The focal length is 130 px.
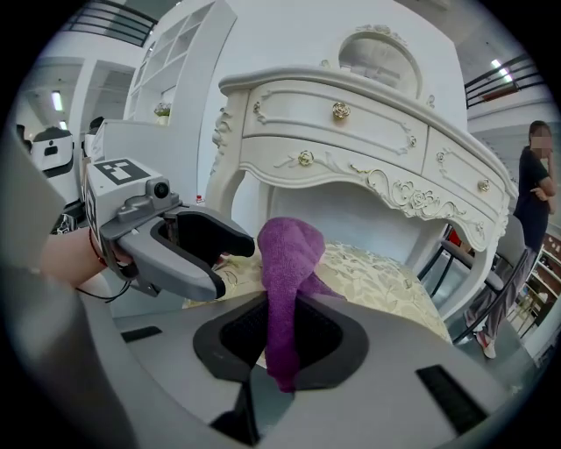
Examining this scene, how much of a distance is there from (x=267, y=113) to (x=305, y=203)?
0.517 m

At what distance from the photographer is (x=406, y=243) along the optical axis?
2.036 feet

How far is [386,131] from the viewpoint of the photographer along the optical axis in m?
0.186

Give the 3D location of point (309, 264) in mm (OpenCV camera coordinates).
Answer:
(22, 33, 108)

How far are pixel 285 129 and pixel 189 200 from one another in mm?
910

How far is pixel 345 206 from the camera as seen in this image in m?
0.650

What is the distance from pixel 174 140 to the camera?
58.0 centimetres

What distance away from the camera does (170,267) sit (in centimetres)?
6.4

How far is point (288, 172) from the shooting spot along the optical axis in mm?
245

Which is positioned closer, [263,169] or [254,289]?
[254,289]

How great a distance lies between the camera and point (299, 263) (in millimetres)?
105

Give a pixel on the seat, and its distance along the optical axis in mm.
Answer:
[386,281], 162 mm

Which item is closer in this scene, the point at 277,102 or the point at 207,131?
the point at 277,102

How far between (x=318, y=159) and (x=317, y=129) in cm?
5.7

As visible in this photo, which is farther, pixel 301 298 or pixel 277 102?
pixel 277 102

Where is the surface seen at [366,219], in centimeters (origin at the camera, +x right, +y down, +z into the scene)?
(44.9, -2.9, 64.4)

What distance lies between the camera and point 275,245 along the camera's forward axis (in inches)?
4.51

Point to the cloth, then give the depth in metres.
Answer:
(289, 254), 0.109 metres

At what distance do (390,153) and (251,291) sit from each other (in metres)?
0.327
